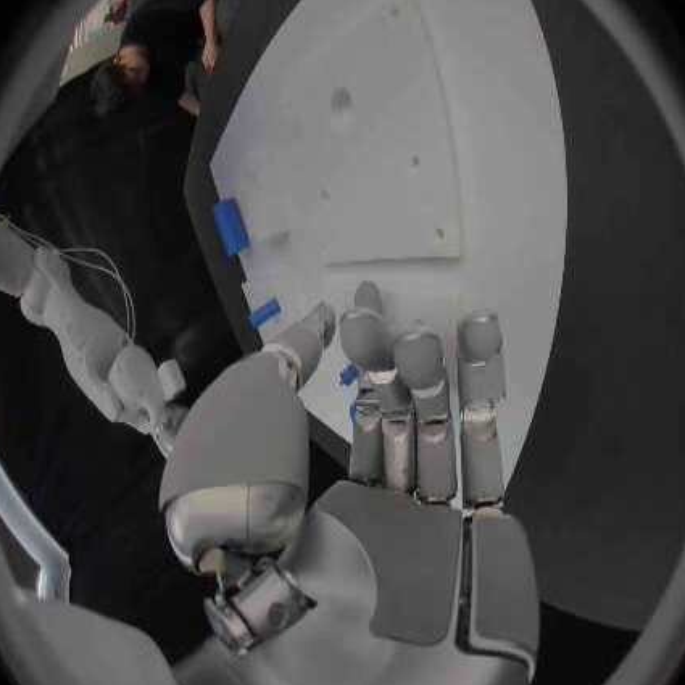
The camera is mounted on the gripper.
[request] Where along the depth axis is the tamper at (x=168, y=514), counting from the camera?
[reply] I'd need a view that shows the tamper, and this one doesn't.
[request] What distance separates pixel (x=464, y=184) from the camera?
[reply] 8.7 centimeters from the camera.
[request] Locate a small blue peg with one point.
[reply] (x=348, y=374)
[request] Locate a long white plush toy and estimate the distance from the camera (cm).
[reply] I don't see the long white plush toy anywhere in the frame.
